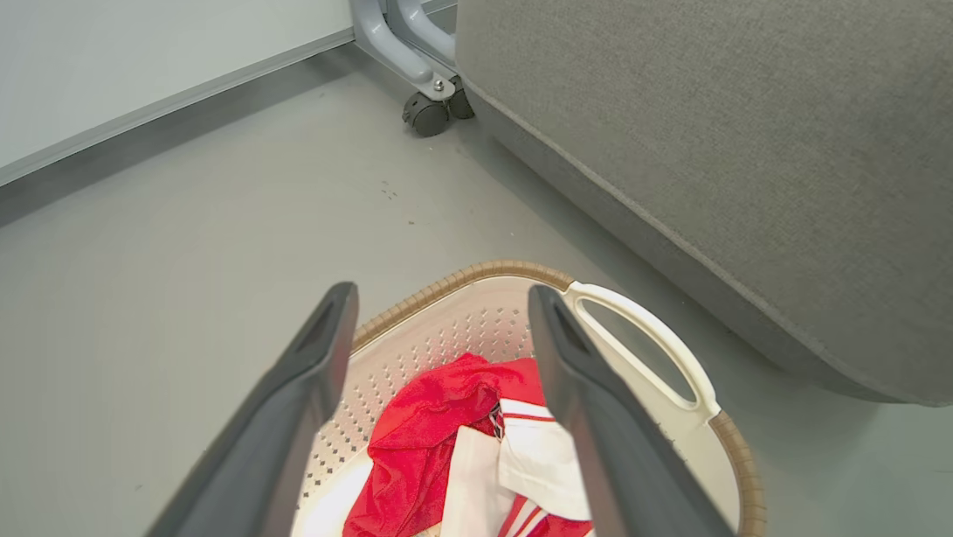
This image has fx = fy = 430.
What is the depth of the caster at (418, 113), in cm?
58.6
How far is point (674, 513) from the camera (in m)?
0.056
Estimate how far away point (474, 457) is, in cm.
34.7
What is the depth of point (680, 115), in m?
0.309
